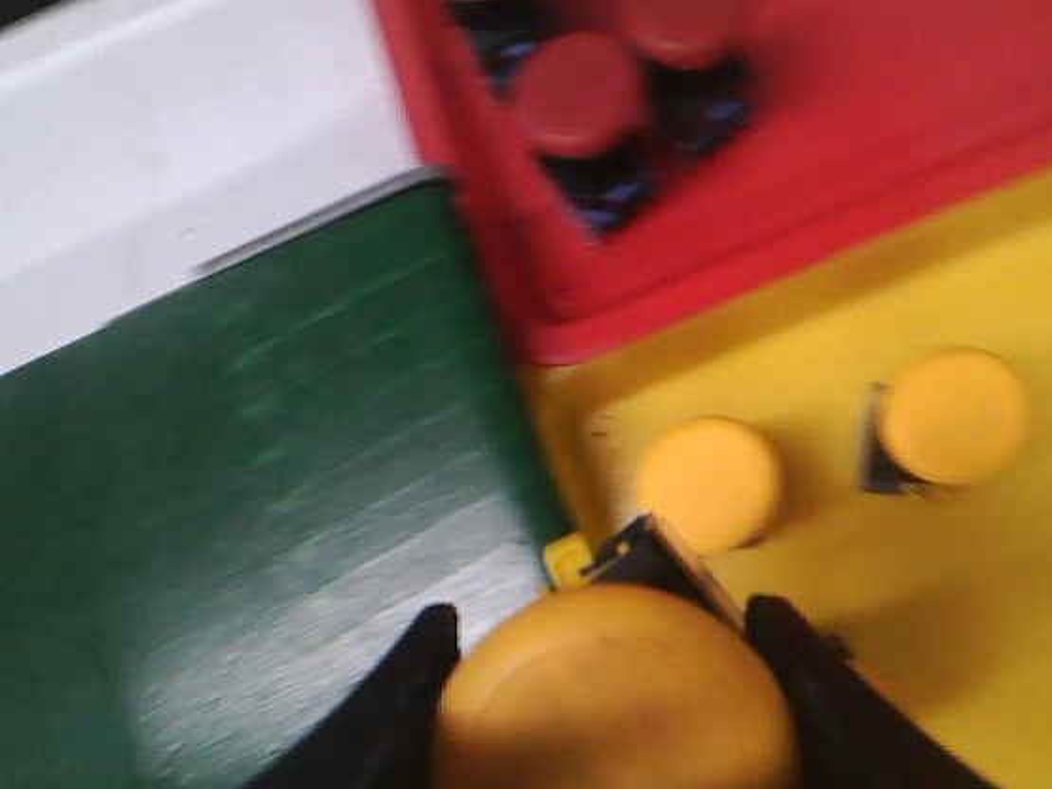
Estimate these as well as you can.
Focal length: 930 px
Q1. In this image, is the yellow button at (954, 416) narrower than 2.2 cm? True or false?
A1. false

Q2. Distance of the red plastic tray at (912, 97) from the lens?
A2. about 33.6 cm

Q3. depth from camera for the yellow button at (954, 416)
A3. about 24.5 cm

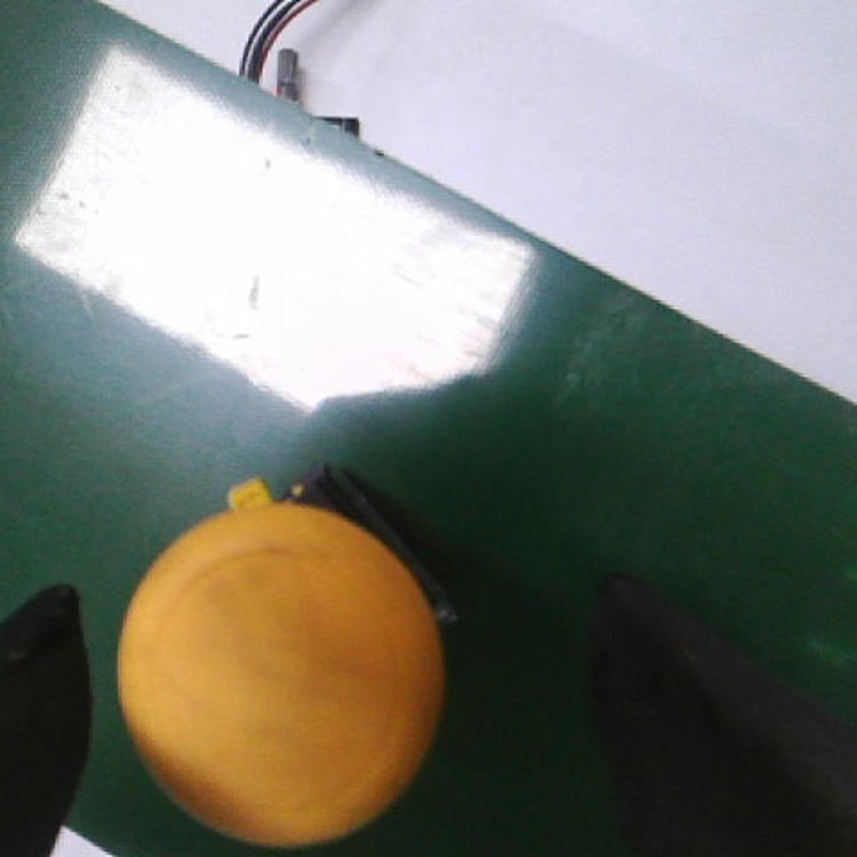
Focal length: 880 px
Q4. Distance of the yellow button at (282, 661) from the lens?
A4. about 9.7 cm

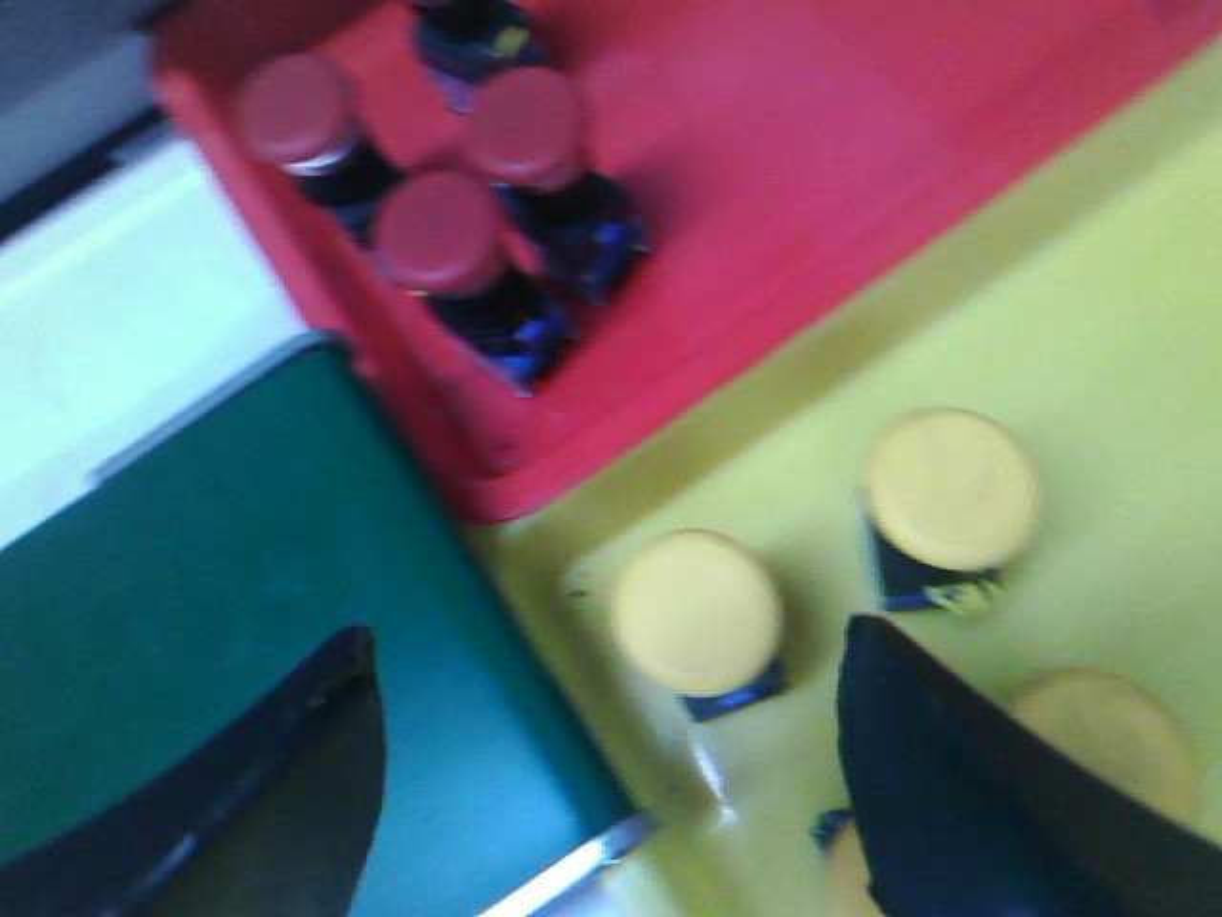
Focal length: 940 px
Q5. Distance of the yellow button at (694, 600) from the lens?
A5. about 21.5 cm

